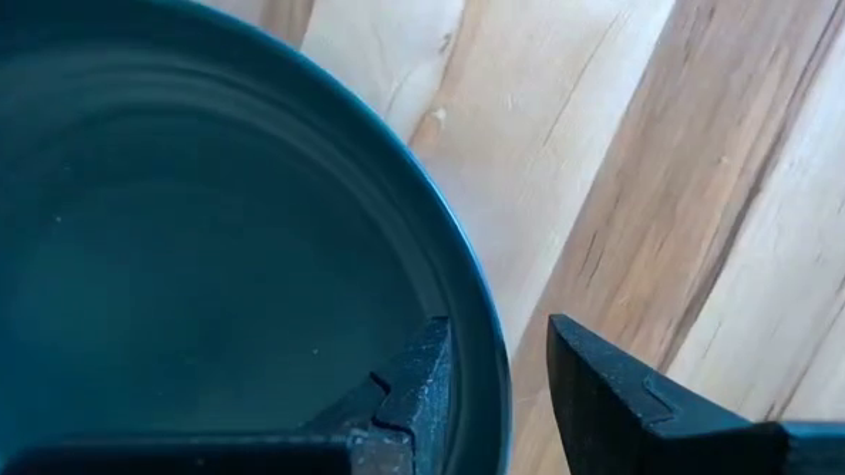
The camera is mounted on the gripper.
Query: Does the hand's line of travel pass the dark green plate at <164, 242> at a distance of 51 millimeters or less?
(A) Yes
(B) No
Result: (B) No
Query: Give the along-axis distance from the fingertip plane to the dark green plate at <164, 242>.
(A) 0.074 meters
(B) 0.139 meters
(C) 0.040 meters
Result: (C) 0.040 meters
